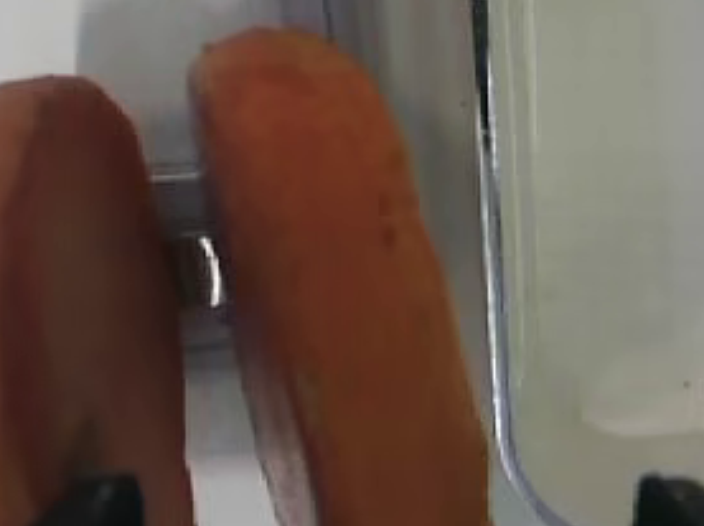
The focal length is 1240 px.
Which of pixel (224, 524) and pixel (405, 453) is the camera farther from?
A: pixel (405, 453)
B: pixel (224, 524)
B
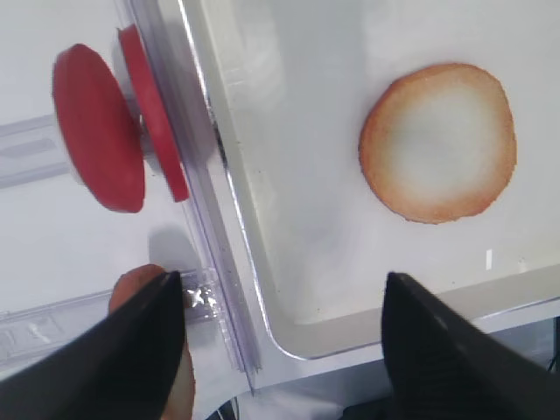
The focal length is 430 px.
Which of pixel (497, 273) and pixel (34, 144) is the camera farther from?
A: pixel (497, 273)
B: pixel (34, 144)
A
